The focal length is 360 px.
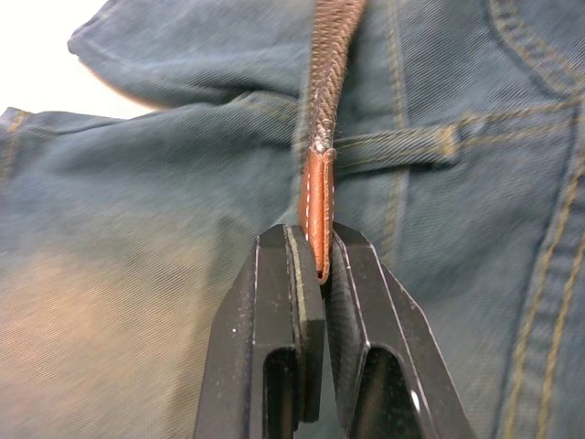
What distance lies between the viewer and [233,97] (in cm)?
15.0

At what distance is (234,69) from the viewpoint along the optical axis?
5.90 inches

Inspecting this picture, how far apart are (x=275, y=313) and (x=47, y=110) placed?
19.0 cm

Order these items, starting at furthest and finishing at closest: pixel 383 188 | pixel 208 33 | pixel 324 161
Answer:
pixel 208 33 → pixel 383 188 → pixel 324 161

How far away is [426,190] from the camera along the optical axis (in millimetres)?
114

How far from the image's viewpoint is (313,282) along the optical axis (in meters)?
0.066

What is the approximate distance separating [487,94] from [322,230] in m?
0.082

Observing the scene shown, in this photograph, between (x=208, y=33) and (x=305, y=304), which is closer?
(x=305, y=304)

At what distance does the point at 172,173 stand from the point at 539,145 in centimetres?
13.3

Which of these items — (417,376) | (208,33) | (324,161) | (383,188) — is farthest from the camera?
(208,33)

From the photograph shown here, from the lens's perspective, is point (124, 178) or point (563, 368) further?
point (124, 178)

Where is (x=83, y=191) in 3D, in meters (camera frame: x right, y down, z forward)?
(-0.093, -0.012, 0.161)

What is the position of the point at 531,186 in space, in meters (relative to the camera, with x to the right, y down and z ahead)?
(0.073, -0.010, 0.108)

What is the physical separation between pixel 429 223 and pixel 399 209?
0.033 ft

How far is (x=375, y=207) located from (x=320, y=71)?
0.148 ft

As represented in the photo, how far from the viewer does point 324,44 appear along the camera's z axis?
102 millimetres

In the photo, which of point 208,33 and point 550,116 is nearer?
point 550,116

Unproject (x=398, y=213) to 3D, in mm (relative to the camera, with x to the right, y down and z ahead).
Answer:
(34, -2, 116)

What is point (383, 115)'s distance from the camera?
12.1 cm

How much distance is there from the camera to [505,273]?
0.108m

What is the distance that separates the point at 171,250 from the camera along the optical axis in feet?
0.446

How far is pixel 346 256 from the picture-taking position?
0.072 meters
